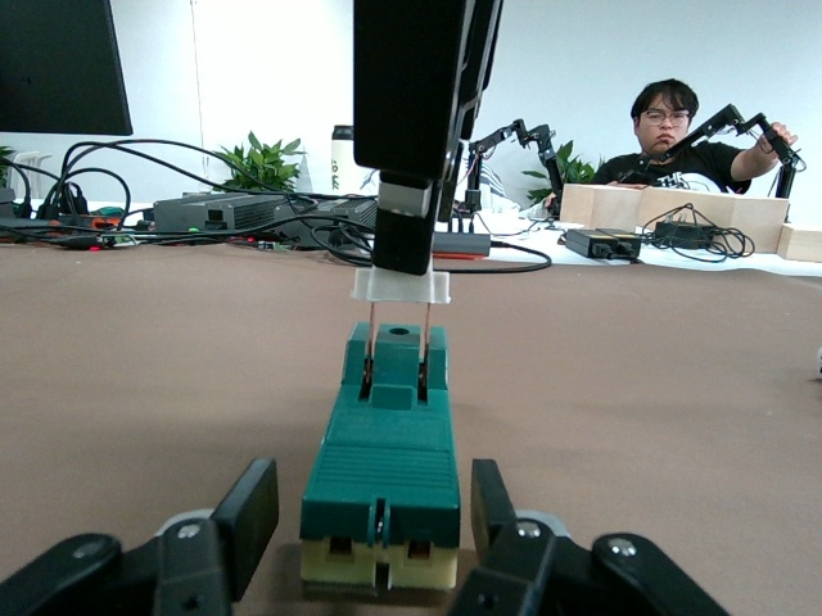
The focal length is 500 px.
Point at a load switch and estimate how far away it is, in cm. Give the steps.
Pixel: (387, 454)
Edge pixels: (317, 454), (456, 458)
Apparent span = √((456 − 317)² + (458 − 454)²) = 139 px
Physical span ≈ 4.2 cm
Depth = focal length × physical span / apparent span = 500 × 4.2 / 139 = 15.1 cm
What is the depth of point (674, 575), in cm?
9.7
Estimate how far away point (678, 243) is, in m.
0.85
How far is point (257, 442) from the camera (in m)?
0.21
